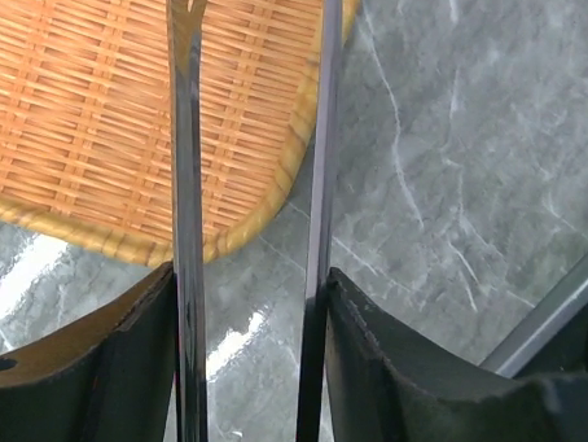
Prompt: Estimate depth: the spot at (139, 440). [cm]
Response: 10.0

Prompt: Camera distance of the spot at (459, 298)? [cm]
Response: 27.5

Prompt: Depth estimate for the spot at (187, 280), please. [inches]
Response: 5.2

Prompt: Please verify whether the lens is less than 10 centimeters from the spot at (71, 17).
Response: nope

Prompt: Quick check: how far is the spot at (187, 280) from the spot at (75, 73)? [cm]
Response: 14.6

